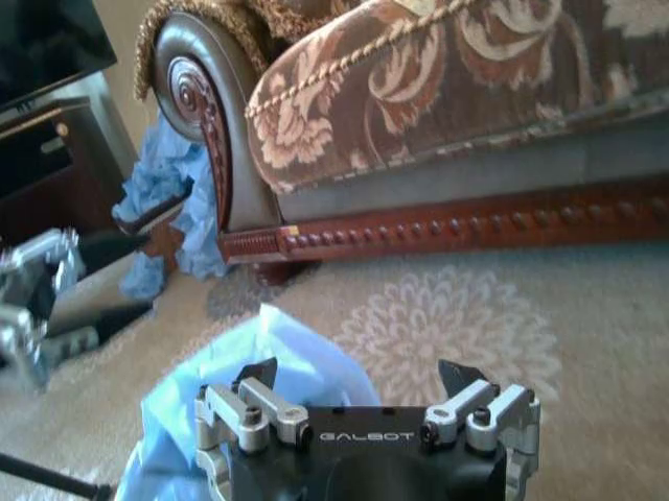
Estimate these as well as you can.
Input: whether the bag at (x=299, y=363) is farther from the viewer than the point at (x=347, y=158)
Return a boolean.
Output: false
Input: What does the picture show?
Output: A robot gripper is over crumpled light blue material on a patterned carpet, in front of an ornate sofa with floral upholstery and carved wood trim.
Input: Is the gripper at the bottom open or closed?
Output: The gripper at the bottom is open, with its two fingers apart.
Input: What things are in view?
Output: In view are a floral sofa, a patterned carpet, crumpled blue pieces of thin material, robot grippers, and a dark screen above a dark wooden cabinet.
